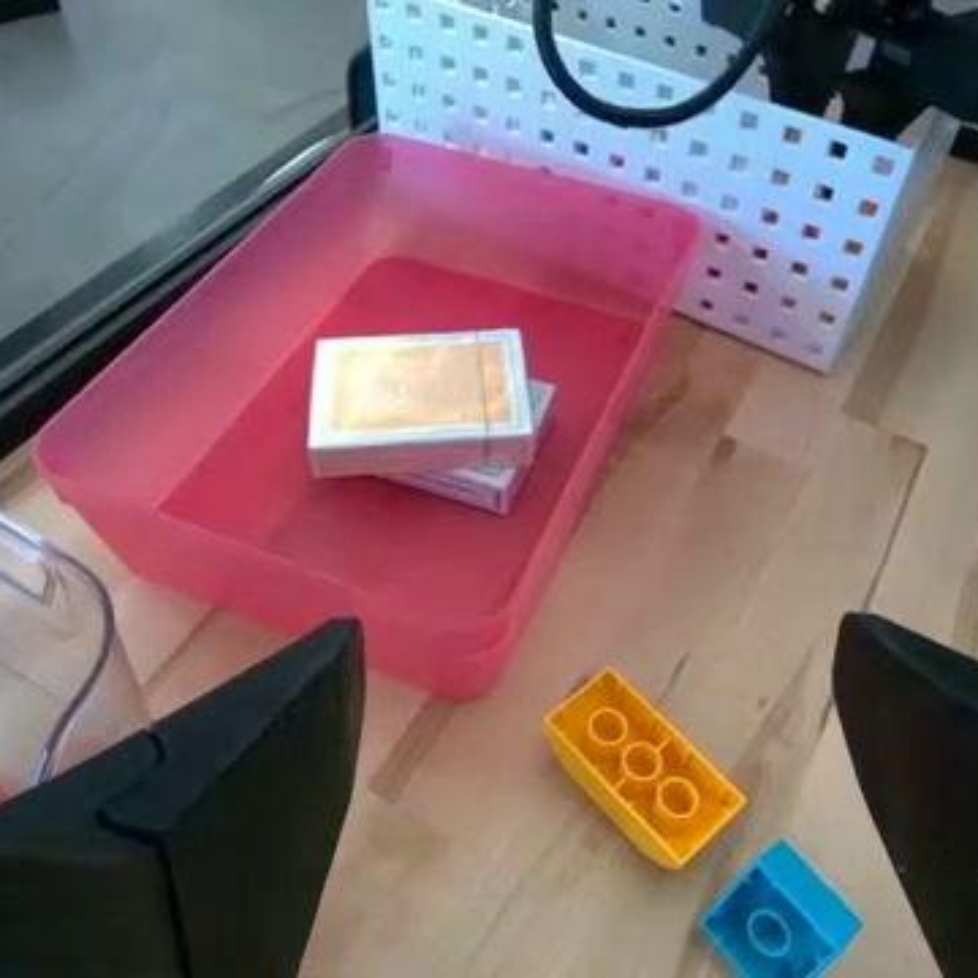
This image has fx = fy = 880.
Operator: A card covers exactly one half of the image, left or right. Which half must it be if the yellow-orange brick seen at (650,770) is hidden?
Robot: Right
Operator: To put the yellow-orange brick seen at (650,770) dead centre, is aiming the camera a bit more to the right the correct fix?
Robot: Yes
